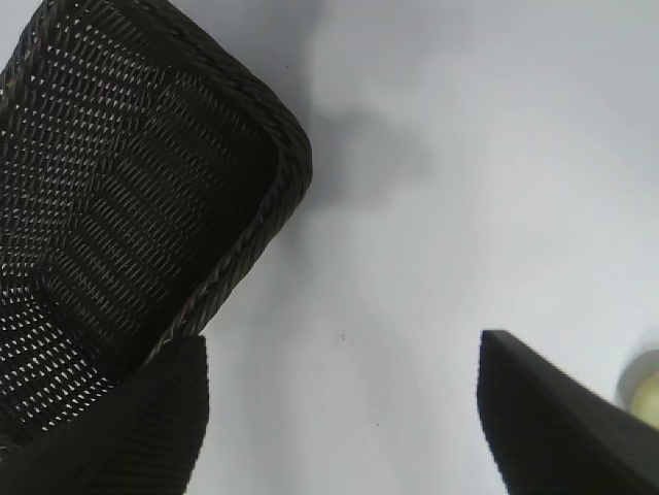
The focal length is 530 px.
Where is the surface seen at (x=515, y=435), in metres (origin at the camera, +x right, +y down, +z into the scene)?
(0.034, 0.037, 0.101)

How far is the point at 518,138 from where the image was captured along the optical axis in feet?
1.011

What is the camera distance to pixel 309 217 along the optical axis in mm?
346

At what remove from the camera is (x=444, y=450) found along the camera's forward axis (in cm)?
32.9

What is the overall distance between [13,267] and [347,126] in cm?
24.7

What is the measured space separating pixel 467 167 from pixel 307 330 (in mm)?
145

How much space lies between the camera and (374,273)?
1.102ft

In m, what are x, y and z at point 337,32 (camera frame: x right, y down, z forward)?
(0.001, -0.130, 0.335)

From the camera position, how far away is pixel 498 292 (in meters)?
0.316

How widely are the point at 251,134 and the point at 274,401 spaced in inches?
7.03

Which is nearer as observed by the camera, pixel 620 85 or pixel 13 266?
pixel 620 85

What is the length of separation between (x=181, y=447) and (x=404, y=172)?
0.247 metres

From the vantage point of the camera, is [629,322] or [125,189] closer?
[629,322]

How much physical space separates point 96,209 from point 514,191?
28.6 cm

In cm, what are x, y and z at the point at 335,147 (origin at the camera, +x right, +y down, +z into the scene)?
(0.0, -5.8, 33.8)

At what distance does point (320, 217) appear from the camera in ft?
1.128

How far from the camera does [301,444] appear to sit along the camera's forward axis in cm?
35.4

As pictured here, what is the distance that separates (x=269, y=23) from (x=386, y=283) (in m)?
0.185

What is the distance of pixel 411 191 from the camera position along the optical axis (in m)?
0.327

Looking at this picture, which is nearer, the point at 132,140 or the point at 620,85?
the point at 620,85

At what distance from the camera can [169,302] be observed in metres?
0.379
